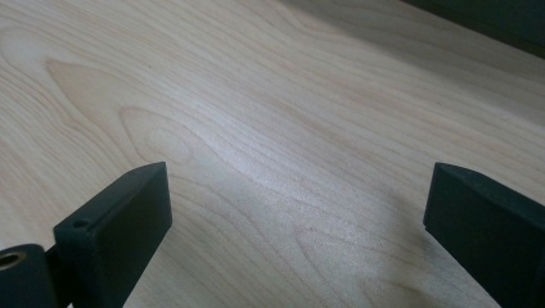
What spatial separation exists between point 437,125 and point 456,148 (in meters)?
0.011

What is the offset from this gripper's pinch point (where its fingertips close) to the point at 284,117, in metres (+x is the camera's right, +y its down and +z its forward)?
(-0.004, -0.022, 0.004)

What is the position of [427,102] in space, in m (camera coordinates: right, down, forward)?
(0.065, -0.022, 0.116)

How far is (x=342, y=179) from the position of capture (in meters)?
0.104

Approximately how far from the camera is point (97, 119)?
12.0 cm

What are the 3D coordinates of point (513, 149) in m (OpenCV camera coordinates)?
(0.092, -0.002, 0.106)

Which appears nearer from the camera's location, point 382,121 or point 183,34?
point 382,121

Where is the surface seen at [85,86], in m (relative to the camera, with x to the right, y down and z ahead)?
(-0.086, -0.031, 0.128)

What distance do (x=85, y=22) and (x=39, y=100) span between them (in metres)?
0.050

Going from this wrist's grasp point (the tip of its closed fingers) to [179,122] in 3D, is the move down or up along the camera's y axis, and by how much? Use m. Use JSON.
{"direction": "up", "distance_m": 0.020}

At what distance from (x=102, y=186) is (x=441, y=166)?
117 mm

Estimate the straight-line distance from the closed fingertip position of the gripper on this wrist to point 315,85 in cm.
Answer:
3.9

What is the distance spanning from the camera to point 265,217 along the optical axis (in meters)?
0.100

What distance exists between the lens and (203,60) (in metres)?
0.131

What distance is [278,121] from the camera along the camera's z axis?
115 mm

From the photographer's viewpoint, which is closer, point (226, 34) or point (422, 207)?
point (422, 207)

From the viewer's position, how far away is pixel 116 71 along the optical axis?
13.1 cm

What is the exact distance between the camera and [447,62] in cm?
12.4

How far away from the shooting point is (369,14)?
13.8cm

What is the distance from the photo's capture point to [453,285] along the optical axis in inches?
3.46

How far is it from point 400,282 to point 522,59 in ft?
0.373

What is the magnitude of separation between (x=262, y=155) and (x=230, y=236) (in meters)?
0.032

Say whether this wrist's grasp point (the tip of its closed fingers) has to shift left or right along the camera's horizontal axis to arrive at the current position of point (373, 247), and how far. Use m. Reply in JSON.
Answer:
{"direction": "right", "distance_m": 0.025}

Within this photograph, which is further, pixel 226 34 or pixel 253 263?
pixel 226 34

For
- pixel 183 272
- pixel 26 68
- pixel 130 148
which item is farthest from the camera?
pixel 26 68

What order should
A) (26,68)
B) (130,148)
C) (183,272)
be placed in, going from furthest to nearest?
1. (26,68)
2. (130,148)
3. (183,272)

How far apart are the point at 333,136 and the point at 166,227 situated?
0.232 feet
